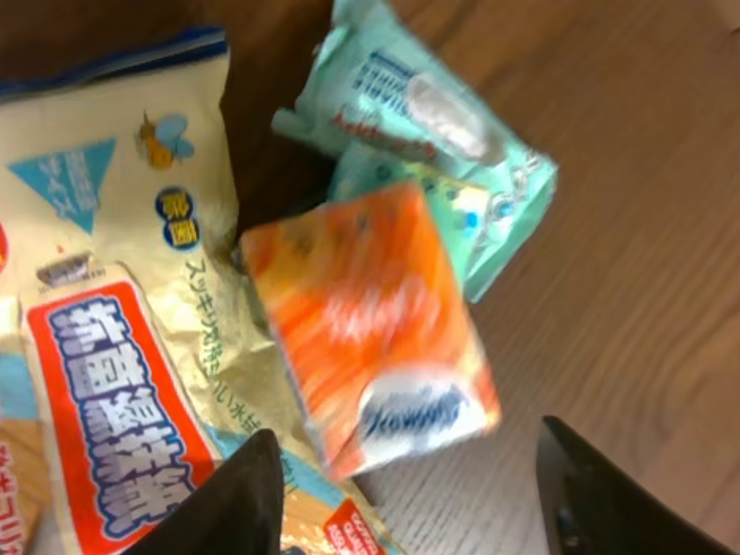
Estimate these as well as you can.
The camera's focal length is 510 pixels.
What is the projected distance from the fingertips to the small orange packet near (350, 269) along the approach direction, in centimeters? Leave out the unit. 5.5
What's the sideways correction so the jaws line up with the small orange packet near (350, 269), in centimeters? left by 1.3
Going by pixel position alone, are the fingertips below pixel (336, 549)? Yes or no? No.
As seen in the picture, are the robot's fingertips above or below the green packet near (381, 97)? Below.
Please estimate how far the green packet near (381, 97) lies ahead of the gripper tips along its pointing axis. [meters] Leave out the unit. 0.124
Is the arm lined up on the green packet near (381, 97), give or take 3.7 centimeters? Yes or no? No.
